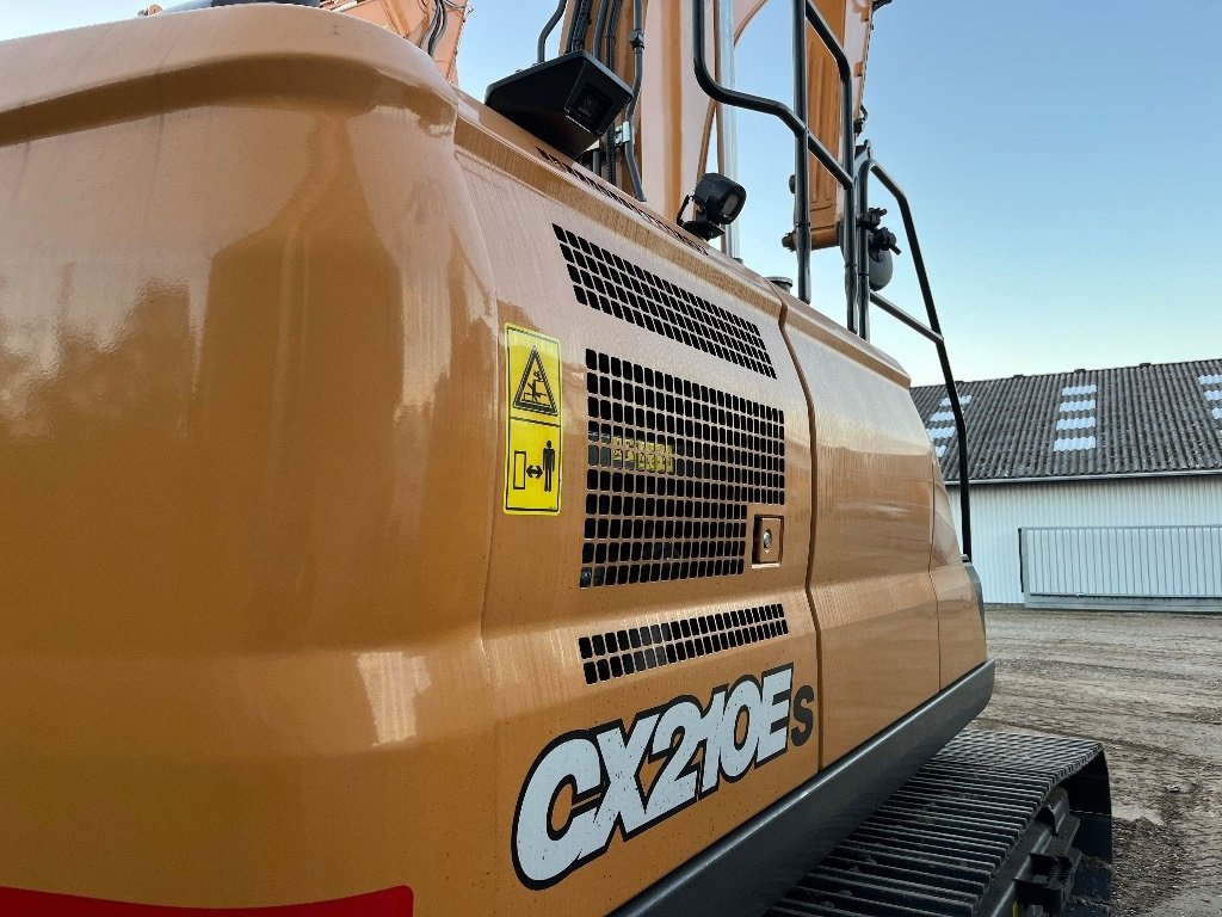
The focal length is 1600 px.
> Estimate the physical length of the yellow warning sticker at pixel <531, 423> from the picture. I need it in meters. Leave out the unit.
0.26
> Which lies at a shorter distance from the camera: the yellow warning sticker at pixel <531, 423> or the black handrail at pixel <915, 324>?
yellow warning sticker
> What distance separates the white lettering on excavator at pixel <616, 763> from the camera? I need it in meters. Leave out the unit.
2.41
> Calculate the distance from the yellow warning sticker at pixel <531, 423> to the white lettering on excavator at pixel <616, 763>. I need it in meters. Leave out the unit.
0.54
